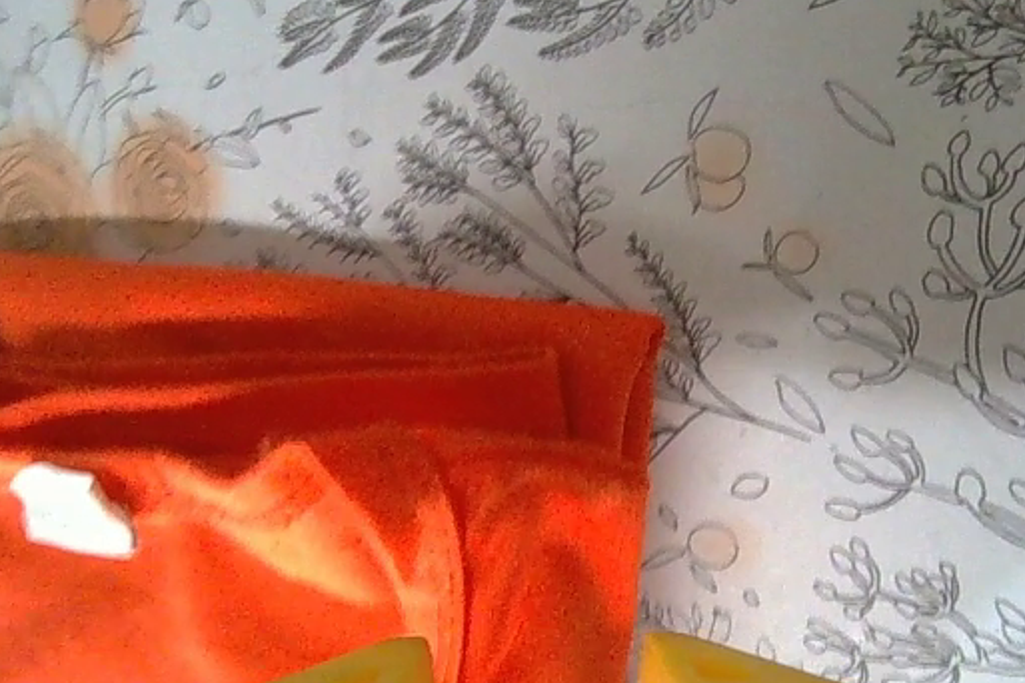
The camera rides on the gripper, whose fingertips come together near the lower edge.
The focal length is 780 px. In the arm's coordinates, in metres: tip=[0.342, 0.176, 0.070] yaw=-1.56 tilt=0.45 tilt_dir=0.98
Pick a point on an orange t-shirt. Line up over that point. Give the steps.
Orange t-shirt: pixel (346, 466)
Where the gripper would land: (598, 583)
Gap right in the picture ≈ -0.034 m
Gap up in the picture ≈ 0.018 m
Picture right, in the arm's axes = (cos(yaw), sin(yaw)) = (cos(-1.56), sin(-1.56)) = (0.011, -1.000)
Picture up, in the arm's axes = (-sin(yaw), cos(yaw)) = (1.000, 0.011)
Move = gap right × picture right + gap up × picture up = -0.034 × (0.011, -1.000) + 0.018 × (1.000, 0.011) = (0.018, 0.034) m
Goal = tip + move = (0.342, 0.176) + (0.018, 0.034) = (0.360, 0.210) m
Length of the move = √(0.018² + 0.034²) = 0.038 m
Lined up before the move (within 0.02 m)? 0.038 ≥ 0.02, so no
